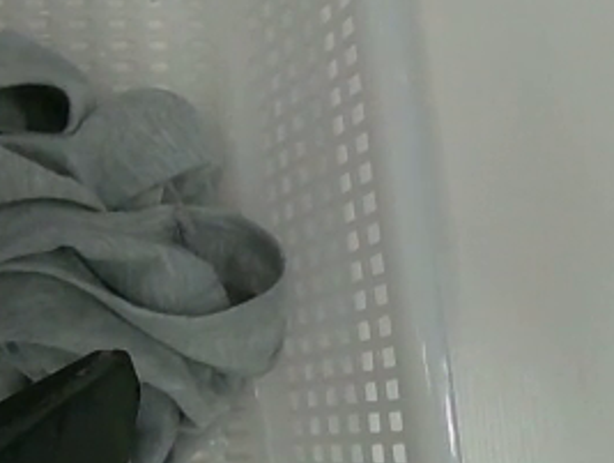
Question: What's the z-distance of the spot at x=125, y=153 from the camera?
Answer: Maybe 32.0 cm.

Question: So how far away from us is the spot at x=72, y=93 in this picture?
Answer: 29.7 cm.

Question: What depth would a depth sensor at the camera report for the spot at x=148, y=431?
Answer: Roughly 31.7 cm from the viewpoint.

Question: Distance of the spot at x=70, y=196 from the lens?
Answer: 28.7 cm.

